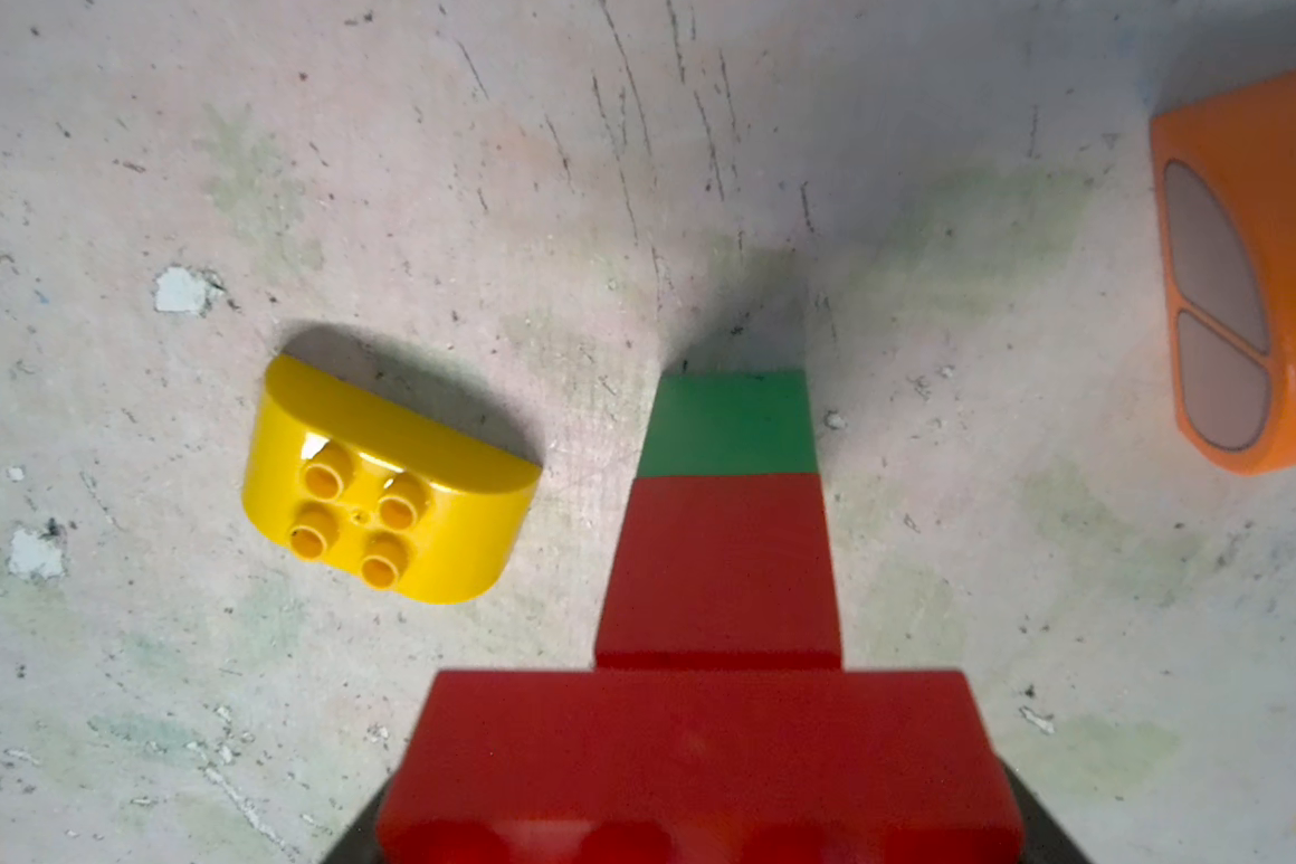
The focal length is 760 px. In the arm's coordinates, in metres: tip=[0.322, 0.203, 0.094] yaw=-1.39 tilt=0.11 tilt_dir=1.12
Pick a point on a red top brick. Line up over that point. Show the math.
Red top brick: pixel (702, 769)
Spot straight below the gripper: (717, 443)
Gap right in the picture: about 0.003 m
Gap up in the picture: about 0.028 m, ignoring height (the point only appears below the landing spot because of the viewpoint)
Picture right, in the arm's axes = (cos(yaw), sin(yaw)) = (cos(-1.39), sin(-1.39)) = (0.180, -0.984)
Picture up, in the arm's axes = (-sin(yaw), cos(yaw)) = (0.984, 0.180)
Move = gap right * picture right + gap up * picture up = 0.003 * (0.180, -0.984) + 0.028 * (0.984, 0.180) = (0.028, 0.002) m
Target = tip + move = (0.322, 0.203) + (0.028, 0.002) = (0.350, 0.205) m
Length of the move = sqrt(0.028^2 + 0.002^2) = 0.028 m
Lined up before moving (within 0.02 m)? 0.028 >= 0.02, so no
